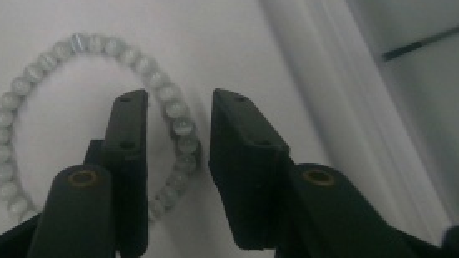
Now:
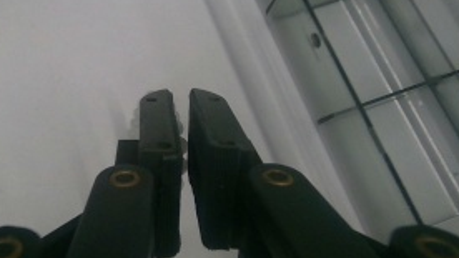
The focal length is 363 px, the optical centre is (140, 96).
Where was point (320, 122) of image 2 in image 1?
[389, 56]
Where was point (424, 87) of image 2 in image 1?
out of view
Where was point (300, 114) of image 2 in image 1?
[352, 44]
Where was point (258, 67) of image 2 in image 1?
out of view
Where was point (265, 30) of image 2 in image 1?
out of view
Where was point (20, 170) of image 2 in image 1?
out of view
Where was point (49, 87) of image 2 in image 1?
out of view
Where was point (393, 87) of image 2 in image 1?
out of view
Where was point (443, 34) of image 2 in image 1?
out of view
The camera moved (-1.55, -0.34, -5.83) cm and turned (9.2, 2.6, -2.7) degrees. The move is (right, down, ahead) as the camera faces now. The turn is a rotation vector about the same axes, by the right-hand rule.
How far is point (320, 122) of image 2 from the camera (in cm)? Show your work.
Same point in image 1: (389, 56)
Lens distortion: small
Without the rotation = (389, 56) rotated by (-9.2, -2.6, 2.7) degrees = (365, 126)
Parallax in x = 365 − 320 = 45 px
Pixels from centre = 365 − 140 = 225 px
Depth = (focal length × move right − pixels from centre × move ahead) / parallax = (363 × (-1.55) − 225 × (-5.83)) / 45 = (-562.65 − (-1311.75)) / 45 = 749.1 / 45 = 16.6 cm
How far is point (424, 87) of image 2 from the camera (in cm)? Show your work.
Same point in image 1: out of view, so can't triangulate
Estimated depth ≈ 17.2 cm
